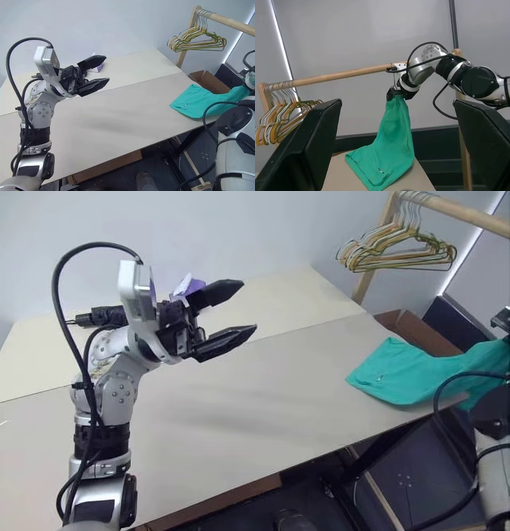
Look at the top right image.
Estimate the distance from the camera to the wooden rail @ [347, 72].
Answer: ~66.4 cm
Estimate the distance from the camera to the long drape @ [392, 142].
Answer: ~59.9 cm
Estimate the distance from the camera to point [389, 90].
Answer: ~55.4 cm
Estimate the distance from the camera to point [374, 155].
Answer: ~56.7 cm
